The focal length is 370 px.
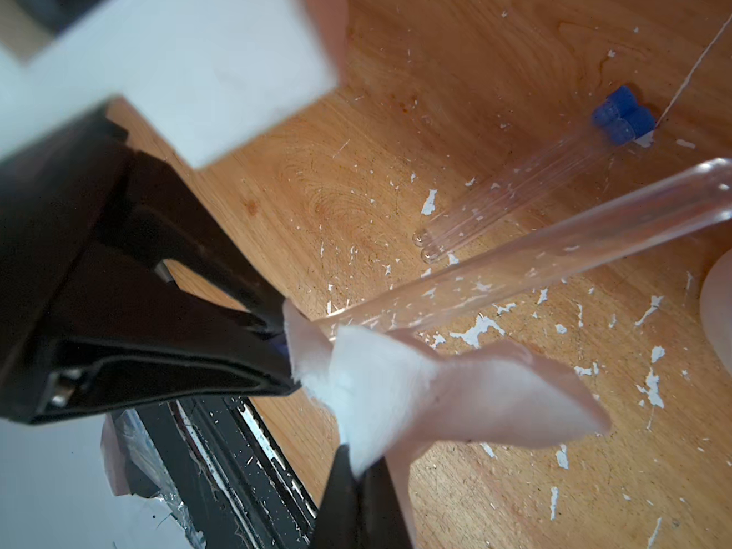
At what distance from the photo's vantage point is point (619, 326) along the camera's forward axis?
0.24 metres

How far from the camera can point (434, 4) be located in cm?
29.4

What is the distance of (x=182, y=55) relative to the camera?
0.150 ft

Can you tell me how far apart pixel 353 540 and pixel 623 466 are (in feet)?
0.77

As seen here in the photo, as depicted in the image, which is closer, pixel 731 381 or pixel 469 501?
pixel 731 381

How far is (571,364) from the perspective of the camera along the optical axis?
0.807ft

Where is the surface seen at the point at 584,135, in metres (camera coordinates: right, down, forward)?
(0.146, -0.088, 0.248)

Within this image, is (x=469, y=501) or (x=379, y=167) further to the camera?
(x=379, y=167)

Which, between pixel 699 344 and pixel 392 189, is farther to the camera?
pixel 392 189

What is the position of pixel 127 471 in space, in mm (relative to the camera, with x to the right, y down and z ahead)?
(-251, 191, 399)

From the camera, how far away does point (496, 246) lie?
0.27m

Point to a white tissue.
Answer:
[387,383]

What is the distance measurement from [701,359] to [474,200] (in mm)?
158

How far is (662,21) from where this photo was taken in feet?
0.76

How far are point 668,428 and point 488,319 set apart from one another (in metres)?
0.11

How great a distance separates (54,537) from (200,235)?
542 mm

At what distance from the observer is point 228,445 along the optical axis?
35.6 centimetres

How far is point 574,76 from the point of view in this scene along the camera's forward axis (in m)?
0.25
